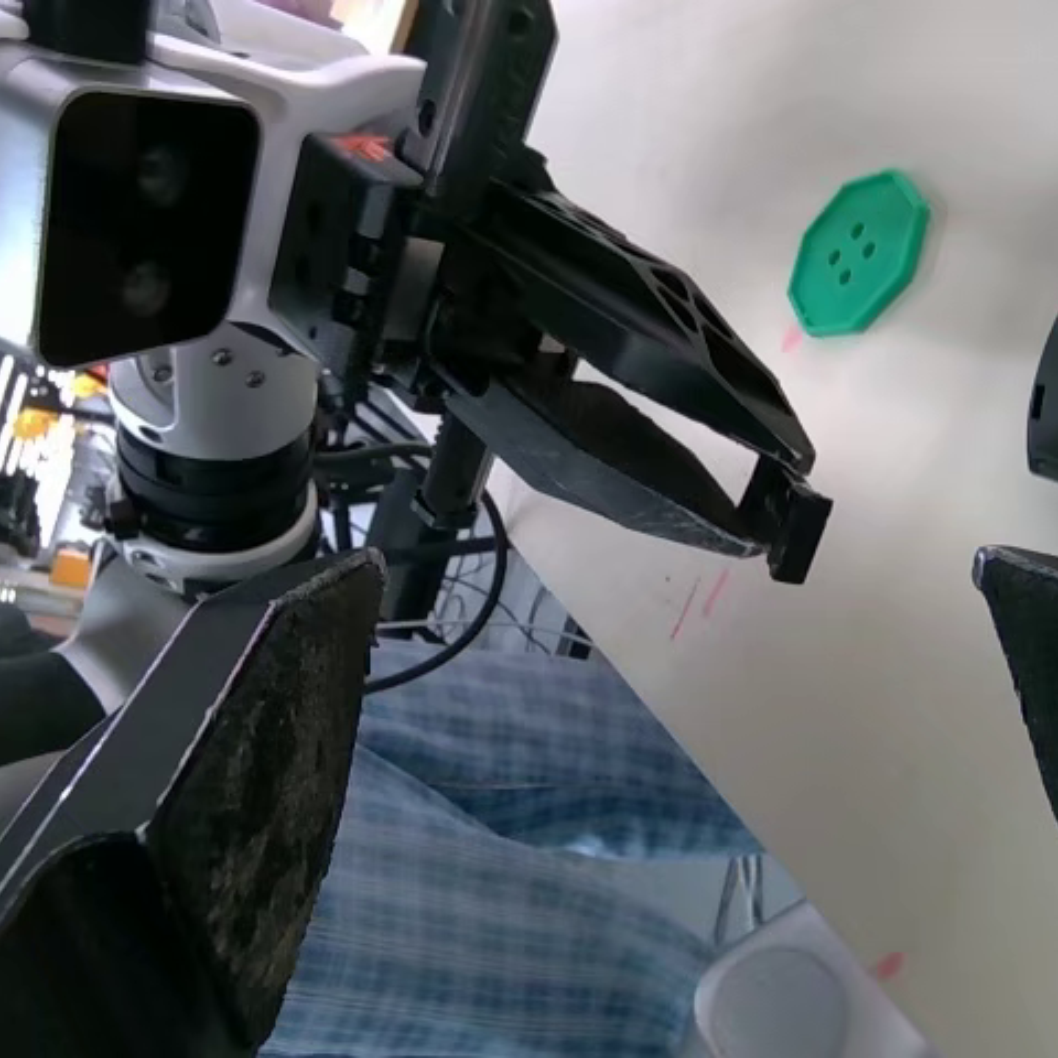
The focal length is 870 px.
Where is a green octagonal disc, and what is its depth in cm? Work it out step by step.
Pixel: (856, 263)
Edges: (803, 325), (913, 187)
Size in pixels = √((913 − 803)² + (325 − 187)²) = 176 px
Real size ≈ 4.6 cm
Distance from the camera = focal length × real size ÷ size in pixels = 870 × 4.6 ÷ 176 = 22.7 cm
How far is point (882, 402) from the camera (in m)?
0.23
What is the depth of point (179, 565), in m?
0.26
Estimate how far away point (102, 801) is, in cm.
5.6
